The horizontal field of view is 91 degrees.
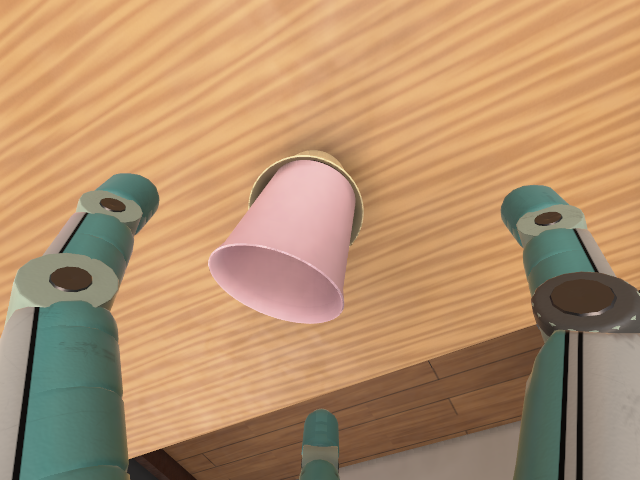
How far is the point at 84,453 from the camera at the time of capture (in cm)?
4.5

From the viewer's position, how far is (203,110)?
0.290m

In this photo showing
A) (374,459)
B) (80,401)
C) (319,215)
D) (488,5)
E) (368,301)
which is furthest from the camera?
(374,459)

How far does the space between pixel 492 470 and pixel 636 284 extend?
1512 mm

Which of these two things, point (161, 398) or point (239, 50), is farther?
point (161, 398)

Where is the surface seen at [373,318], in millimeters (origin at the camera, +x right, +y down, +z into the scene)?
(65, 95, 379)

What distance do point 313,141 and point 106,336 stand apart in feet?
0.860

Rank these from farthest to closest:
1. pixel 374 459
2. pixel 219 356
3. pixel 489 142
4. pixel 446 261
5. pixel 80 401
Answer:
pixel 374 459 > pixel 219 356 > pixel 446 261 > pixel 489 142 > pixel 80 401

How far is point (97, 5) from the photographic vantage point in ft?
0.852

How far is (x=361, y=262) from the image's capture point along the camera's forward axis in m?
0.348

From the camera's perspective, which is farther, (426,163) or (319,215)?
(426,163)

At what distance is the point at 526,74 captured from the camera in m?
0.264

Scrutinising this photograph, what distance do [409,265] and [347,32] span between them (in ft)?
0.756

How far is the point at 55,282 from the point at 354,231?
0.642 feet

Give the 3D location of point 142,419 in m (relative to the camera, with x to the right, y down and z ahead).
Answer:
(-0.274, 0.277, 0.484)

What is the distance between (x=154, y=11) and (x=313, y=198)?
8.73 inches

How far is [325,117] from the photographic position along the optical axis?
11.28 inches

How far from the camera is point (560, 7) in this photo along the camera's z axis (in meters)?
0.244

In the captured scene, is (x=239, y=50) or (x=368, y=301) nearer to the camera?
(x=239, y=50)

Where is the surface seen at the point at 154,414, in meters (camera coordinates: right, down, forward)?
(-0.252, 0.266, 0.478)

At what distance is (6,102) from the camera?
0.296 m

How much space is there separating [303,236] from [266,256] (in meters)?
0.077

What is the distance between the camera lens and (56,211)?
13.46 inches
